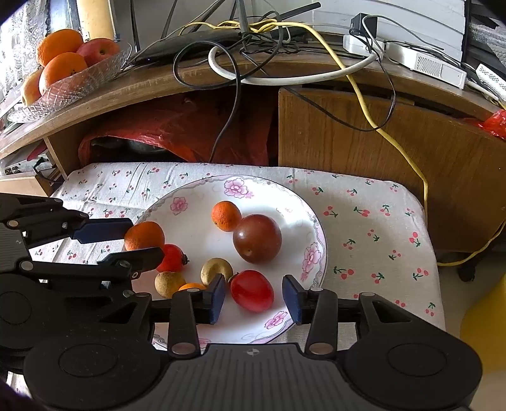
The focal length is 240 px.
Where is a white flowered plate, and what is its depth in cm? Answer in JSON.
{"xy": [183, 213], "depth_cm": 24.2}
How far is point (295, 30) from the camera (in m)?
0.367
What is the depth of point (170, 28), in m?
0.376
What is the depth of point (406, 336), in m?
0.054
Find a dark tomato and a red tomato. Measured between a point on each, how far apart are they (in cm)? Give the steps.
Dark tomato: pixel (257, 234), depth ≈ 18.3 cm
Red tomato: pixel (252, 291), depth ≈ 16.4 cm
Difference across the image ≈ 4.1 cm
Depth difference = 18.3 - 16.4 = 1.9 cm
Straight-line distance = √(difference across the image² + depth difference²) = √(4.1² + 1.9²) = 4.5 cm
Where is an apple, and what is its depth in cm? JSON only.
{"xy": [95, 50], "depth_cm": 22.0}
